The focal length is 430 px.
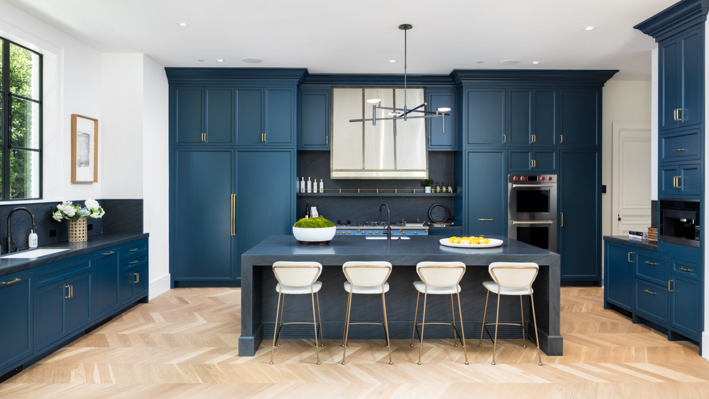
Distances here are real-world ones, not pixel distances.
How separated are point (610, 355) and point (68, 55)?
235 inches

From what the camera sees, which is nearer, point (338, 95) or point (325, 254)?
point (325, 254)

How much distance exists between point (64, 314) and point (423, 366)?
3.01 m

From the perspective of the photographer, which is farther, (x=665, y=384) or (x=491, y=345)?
(x=491, y=345)

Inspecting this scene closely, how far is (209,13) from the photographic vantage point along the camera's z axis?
157 inches

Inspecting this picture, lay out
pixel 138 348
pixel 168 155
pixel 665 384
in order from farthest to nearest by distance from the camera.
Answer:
pixel 168 155 > pixel 138 348 > pixel 665 384

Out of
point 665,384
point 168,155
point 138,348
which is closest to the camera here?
point 665,384

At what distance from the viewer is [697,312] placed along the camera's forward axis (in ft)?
11.8

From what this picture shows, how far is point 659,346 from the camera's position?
12.5ft

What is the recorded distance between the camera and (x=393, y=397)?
113 inches

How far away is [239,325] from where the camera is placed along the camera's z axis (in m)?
4.34

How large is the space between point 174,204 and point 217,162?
2.68 ft

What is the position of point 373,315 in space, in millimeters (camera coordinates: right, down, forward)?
(174, 1053, 3908)

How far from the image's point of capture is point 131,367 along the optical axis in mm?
3340

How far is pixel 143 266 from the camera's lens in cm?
509

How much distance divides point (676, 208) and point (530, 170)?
2.25 meters

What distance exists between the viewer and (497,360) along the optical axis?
3490mm

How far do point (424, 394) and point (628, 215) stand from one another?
5180mm

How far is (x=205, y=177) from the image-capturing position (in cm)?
589

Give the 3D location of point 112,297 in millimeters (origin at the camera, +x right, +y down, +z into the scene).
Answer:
(-2474, 1005, 4372)

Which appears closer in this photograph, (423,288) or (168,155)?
(423,288)

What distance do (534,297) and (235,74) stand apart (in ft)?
15.1

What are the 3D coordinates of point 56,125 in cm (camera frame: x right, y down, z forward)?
(-307, -76, 441)
